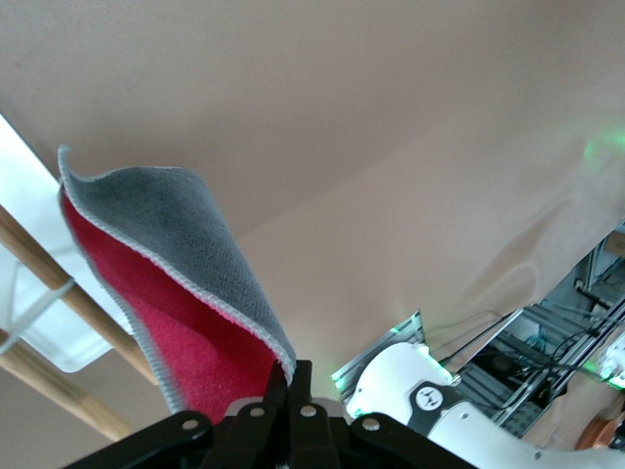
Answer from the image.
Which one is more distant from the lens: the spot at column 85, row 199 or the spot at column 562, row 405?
the spot at column 562, row 405
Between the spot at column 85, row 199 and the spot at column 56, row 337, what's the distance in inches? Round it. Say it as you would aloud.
ten inches
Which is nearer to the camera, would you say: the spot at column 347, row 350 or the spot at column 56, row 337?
the spot at column 56, row 337
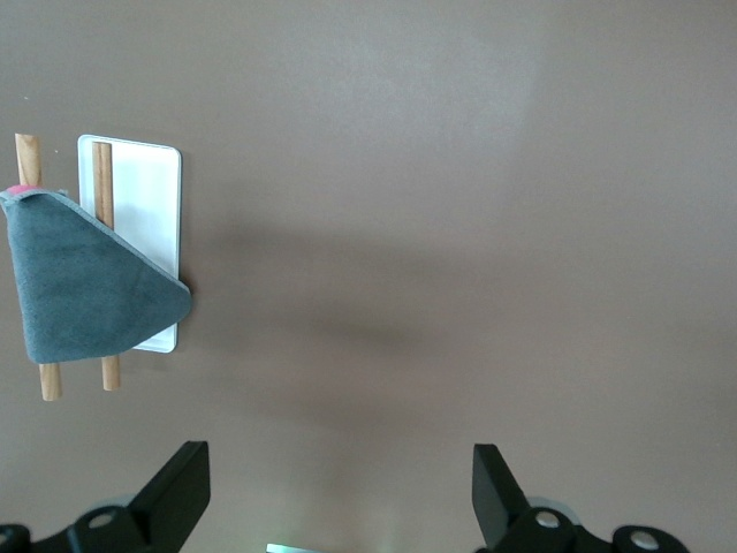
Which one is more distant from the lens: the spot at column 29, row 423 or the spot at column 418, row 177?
the spot at column 29, row 423
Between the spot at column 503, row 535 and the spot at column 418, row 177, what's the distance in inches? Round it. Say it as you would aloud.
sixteen inches
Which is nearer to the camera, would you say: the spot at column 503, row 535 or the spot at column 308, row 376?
the spot at column 503, row 535
